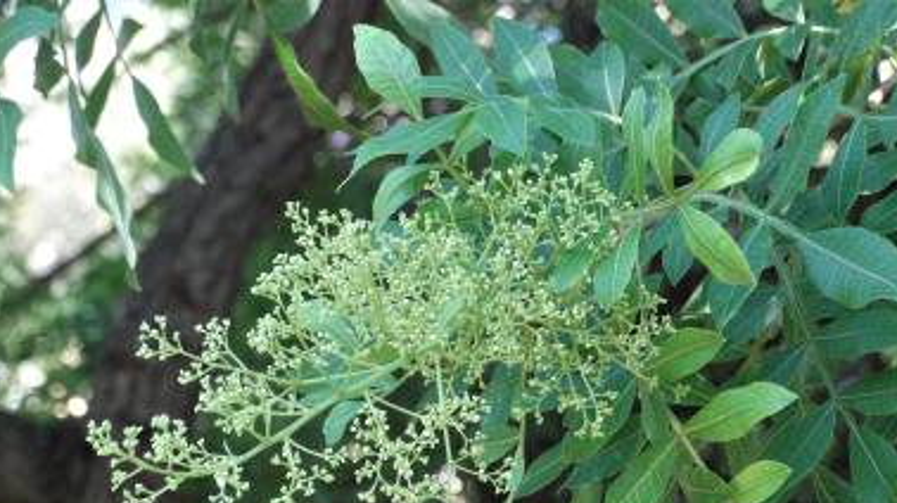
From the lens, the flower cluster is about 0.975 m away.
